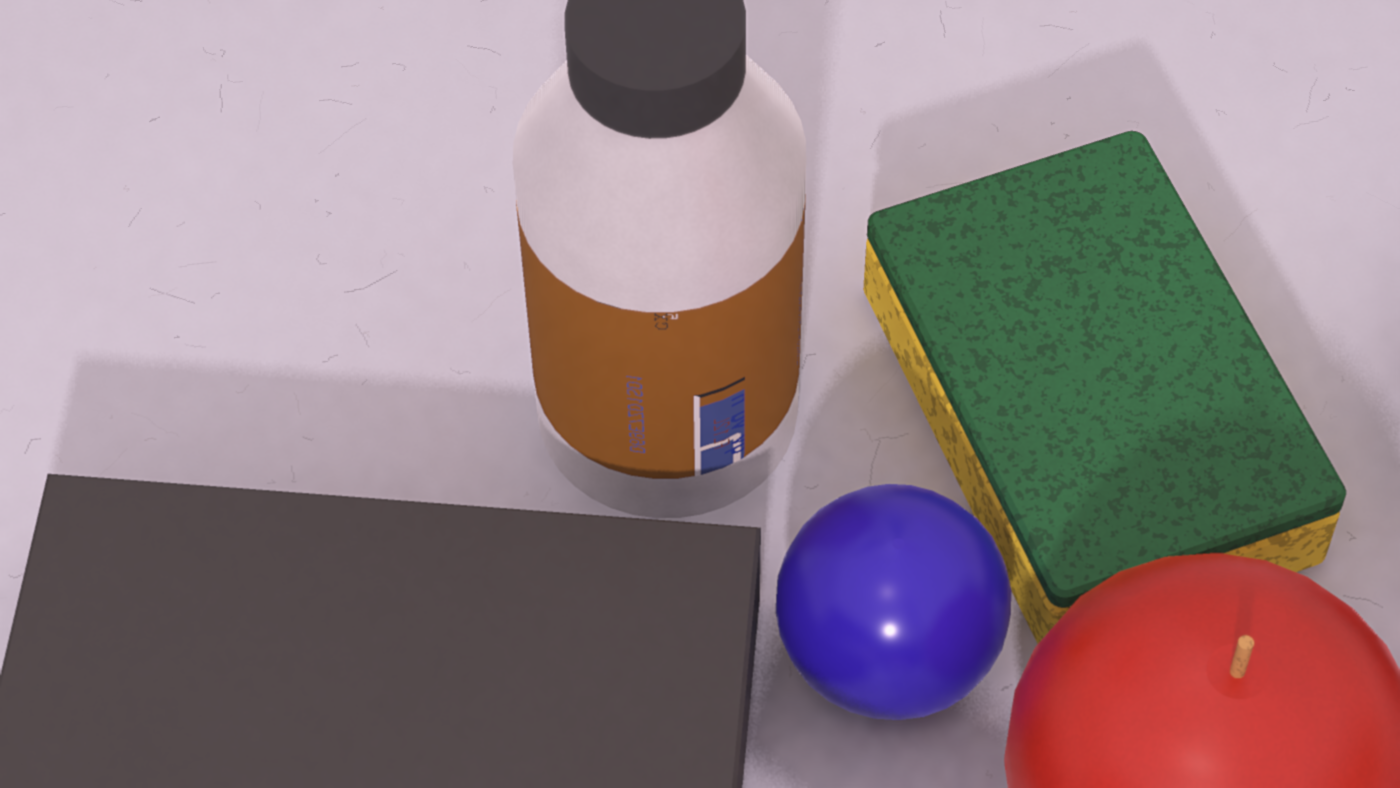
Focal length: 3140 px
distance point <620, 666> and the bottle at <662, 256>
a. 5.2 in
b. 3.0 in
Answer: b
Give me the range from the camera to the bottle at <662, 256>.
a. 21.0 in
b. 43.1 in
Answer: a
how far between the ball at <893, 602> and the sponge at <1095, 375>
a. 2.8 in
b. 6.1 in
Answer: a
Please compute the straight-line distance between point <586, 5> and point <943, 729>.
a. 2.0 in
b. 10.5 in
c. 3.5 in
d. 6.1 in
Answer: d
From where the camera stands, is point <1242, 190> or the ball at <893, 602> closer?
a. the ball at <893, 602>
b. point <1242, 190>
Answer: a
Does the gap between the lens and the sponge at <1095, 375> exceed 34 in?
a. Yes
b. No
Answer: b
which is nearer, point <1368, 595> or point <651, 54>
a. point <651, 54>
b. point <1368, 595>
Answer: a
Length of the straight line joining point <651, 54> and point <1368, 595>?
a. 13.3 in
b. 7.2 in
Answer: b
